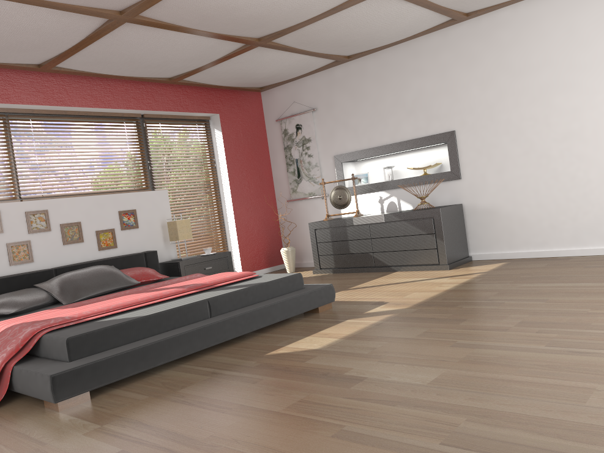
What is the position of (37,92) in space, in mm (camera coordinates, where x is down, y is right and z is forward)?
(-1269, -2504, 5147)

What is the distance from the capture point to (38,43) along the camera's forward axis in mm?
4213

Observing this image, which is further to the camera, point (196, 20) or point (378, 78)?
point (378, 78)

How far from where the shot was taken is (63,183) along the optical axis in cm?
545

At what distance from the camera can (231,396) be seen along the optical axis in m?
2.45

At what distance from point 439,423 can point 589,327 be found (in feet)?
4.35

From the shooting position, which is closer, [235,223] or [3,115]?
[3,115]

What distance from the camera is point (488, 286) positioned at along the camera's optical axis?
4.16 metres

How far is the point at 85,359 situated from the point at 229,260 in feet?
10.7

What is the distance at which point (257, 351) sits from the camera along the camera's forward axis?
320 cm

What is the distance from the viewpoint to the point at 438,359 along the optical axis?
8.42 feet

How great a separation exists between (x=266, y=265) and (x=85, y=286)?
310 cm

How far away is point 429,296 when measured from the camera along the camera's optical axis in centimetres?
410

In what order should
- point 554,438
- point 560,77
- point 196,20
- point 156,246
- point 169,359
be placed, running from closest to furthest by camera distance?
point 554,438, point 169,359, point 196,20, point 560,77, point 156,246

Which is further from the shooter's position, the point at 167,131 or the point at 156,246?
the point at 167,131

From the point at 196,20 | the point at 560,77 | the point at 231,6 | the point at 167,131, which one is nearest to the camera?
the point at 231,6

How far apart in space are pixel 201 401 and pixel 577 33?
14.7 ft

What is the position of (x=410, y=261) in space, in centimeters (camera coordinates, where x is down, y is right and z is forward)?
(35, 111, 554)

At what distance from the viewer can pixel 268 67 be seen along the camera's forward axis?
5816 mm

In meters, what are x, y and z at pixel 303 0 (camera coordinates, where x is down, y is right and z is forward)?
(-1.69, 0.01, 4.08)

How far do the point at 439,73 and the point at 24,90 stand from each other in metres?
4.08

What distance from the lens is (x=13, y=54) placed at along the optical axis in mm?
4397

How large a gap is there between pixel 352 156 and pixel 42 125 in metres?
3.37
